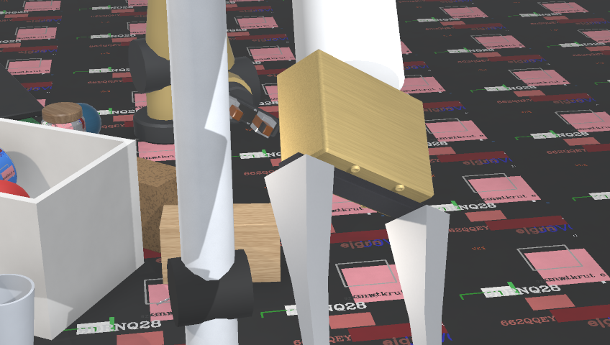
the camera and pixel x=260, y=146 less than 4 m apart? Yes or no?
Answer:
Yes.
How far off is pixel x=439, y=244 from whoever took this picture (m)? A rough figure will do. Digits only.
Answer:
0.6
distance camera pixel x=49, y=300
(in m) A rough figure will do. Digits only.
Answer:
1.2
